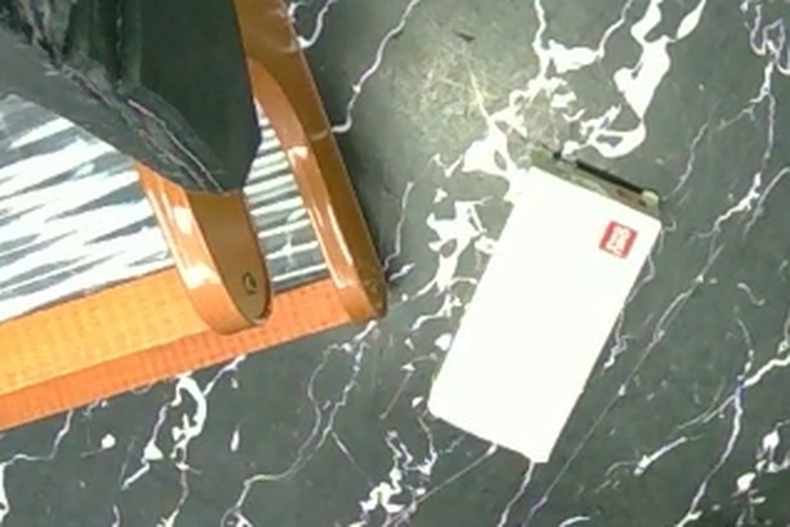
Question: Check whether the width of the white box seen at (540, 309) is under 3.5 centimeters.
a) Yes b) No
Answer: b)

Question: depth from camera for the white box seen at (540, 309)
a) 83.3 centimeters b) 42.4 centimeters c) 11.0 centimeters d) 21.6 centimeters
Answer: b)

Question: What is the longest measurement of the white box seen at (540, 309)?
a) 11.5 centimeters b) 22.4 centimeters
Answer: a)

